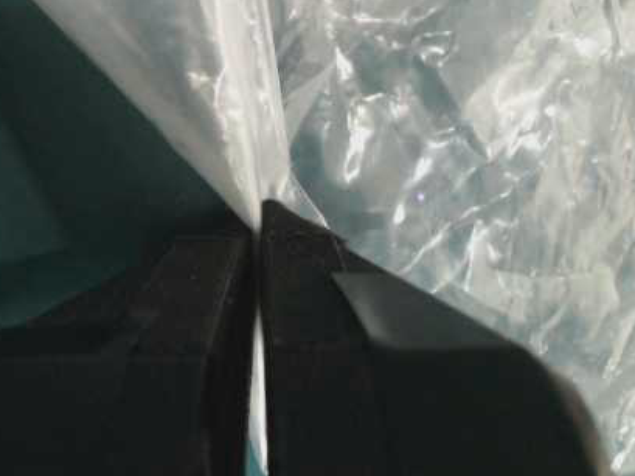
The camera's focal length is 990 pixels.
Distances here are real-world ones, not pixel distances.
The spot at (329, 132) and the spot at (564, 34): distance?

0.055 m

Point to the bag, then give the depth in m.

(502, 53), 0.171 m

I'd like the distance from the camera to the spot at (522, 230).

0.180 m

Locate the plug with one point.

not in this picture

